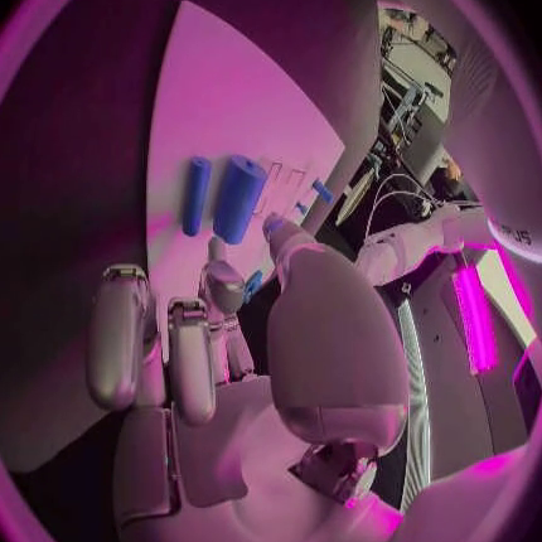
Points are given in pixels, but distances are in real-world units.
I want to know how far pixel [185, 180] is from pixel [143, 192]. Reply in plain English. approx 31 mm
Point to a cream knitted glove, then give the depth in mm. I can't tell, because I don't see any cream knitted glove.
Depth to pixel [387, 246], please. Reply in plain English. I'd say 370 mm.
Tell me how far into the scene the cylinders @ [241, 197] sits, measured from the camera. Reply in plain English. I'd estimate 125 mm.
